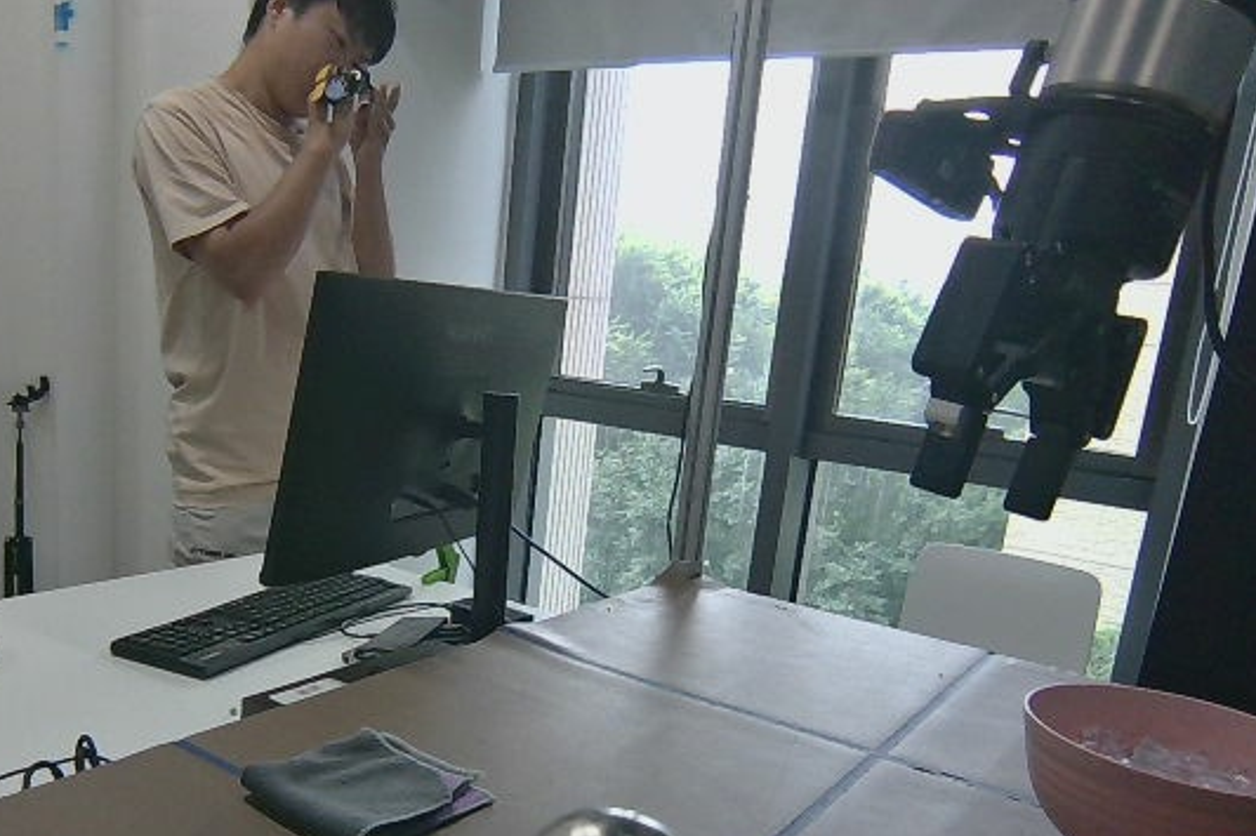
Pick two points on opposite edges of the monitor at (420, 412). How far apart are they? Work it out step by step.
True span: about 31.4 cm
Endpoints: (393, 558), (444, 285)
Span in pixels = sqrt((444 - 393)^2 + (558 - 285)^2) = 278 px
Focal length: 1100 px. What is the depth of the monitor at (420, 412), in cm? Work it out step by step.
Depth = focal length * true span / span in pixels = 1100 * 31.4 / 278 = 124.2 cm
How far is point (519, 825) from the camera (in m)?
0.736
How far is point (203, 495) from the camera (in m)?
1.882
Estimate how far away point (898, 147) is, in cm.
50.5
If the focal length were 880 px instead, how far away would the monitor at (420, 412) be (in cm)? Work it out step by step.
Depth = focal length * true span / span in pixels = 880 * 31.4 / 278 = 99.4 cm
